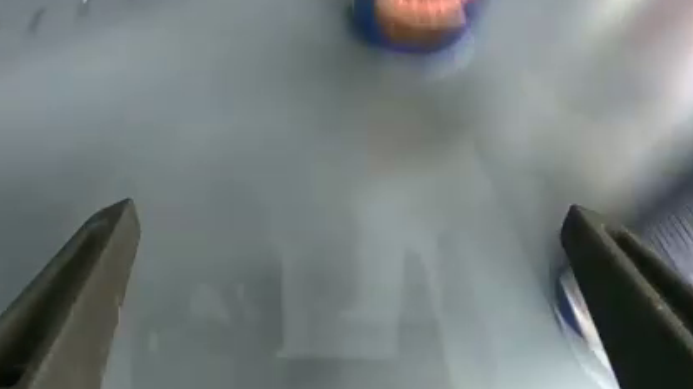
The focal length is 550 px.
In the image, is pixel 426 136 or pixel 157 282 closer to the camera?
pixel 157 282

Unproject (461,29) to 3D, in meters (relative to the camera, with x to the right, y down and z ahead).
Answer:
(0.057, -0.080, 0.277)

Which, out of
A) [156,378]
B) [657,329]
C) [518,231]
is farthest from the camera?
[518,231]

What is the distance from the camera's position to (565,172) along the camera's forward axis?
0.827ft

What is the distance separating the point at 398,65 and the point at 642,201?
129 millimetres

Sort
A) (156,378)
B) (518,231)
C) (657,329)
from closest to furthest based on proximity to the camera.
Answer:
1. (657,329)
2. (156,378)
3. (518,231)

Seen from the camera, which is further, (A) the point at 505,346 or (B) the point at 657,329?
(A) the point at 505,346

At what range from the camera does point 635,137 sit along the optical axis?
26.7cm

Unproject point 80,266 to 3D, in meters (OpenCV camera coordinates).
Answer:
(-0.050, 0.014, 0.099)

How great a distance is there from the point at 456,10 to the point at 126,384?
0.215m

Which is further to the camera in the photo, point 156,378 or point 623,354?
point 156,378

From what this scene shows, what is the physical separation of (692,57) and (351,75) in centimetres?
18.3

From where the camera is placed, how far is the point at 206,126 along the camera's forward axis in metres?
0.249

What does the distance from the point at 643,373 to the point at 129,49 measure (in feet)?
0.851

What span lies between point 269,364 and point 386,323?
47 millimetres

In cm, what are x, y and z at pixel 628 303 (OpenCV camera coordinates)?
(5.3, 2.1, 10.2)

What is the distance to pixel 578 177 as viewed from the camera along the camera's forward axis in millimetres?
251

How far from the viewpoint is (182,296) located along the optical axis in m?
0.203

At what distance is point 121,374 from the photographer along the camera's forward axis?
184mm

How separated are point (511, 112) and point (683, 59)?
0.107m

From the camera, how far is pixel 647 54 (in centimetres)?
30.0

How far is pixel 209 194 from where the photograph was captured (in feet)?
0.752

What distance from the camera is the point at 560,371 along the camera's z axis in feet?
0.656
